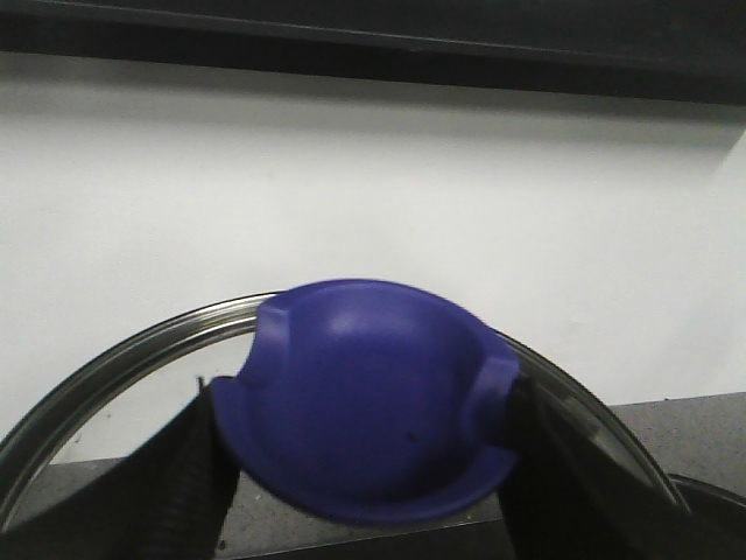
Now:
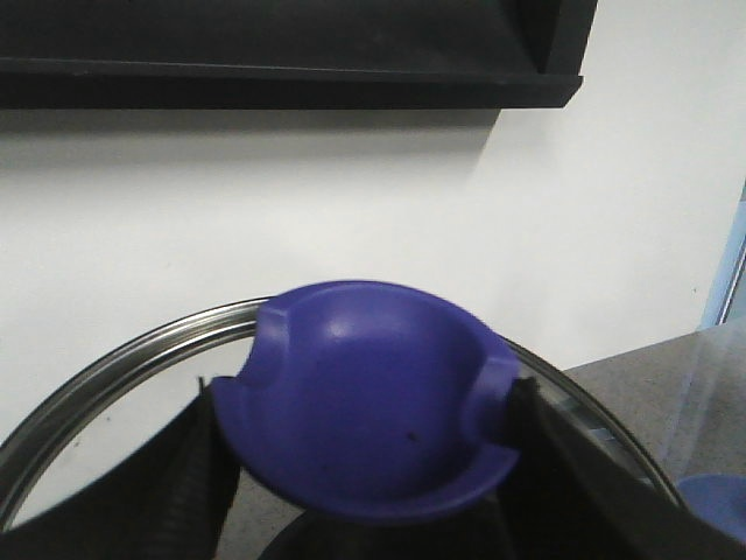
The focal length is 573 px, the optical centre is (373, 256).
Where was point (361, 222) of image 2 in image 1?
[592, 209]
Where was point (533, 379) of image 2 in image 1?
on the gripper
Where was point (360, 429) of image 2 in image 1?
moved
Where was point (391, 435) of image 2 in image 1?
moved
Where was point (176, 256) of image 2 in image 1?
[421, 221]
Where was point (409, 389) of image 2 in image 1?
moved
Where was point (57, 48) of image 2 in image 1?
[397, 24]
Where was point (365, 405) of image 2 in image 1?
moved
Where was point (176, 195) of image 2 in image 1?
[433, 165]
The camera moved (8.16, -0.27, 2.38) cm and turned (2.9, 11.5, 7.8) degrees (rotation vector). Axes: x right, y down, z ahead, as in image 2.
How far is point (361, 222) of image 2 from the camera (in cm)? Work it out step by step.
Same point in image 1: (592, 209)
Lens distortion: small
Without the rotation = (592, 209) rotated by (-2.9, -11.5, -7.8) degrees = (462, 220)
Disparity in x = 462 - 361 = 101 px
Pixels from centre = 462 - 373 = 89 px
Depth = (focal length * move right - pixels from centre * move ahead) / disparity = (573 * 8.16 - 89 * 2.38) / 101 = (4675.68 - 211.82) / 101 = 4463.86 / 101 = 44.2 cm
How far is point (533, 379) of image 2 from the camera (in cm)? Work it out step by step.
Same point in image 1: it moves with the camera, so can't triangulate
Depth by eye ~ 11.9 cm
